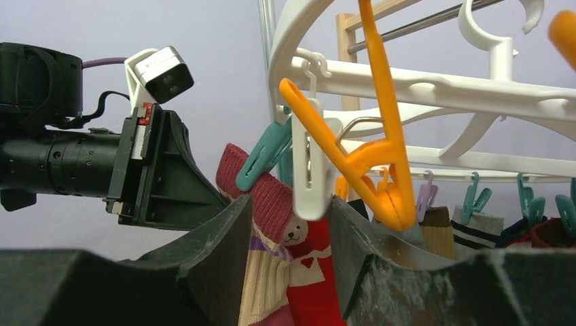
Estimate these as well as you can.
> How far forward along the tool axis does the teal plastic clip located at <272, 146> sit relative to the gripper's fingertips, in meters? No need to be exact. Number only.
0.06
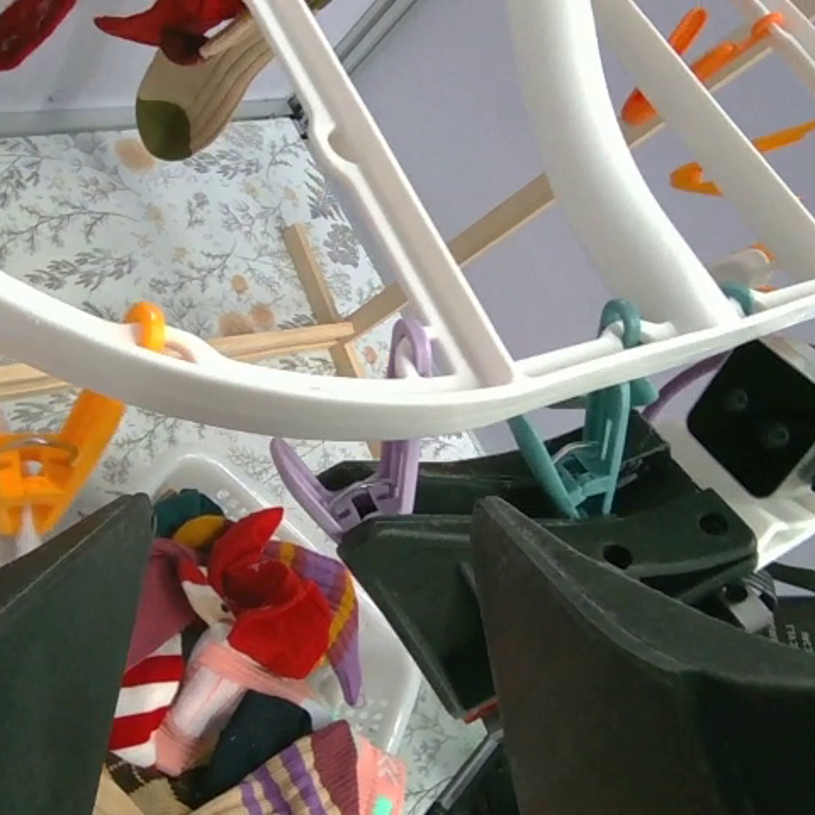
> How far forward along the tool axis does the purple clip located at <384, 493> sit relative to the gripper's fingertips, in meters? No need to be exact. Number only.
0.02
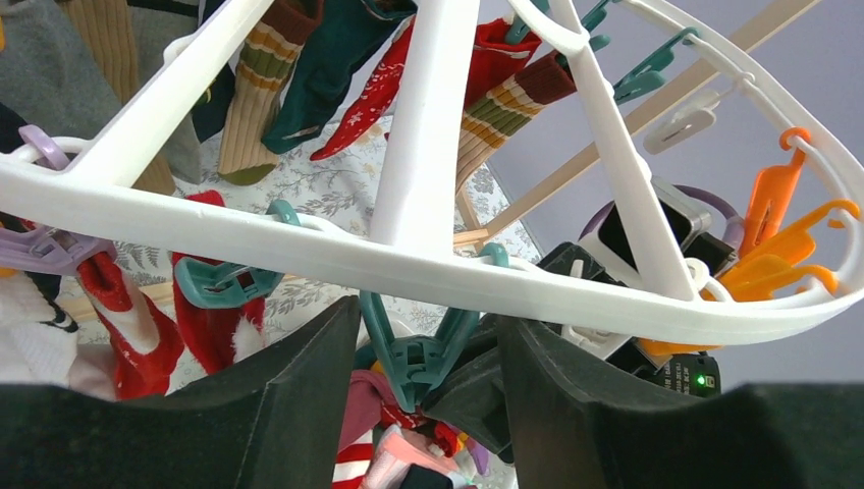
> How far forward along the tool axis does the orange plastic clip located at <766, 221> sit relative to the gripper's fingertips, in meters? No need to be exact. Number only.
0.08
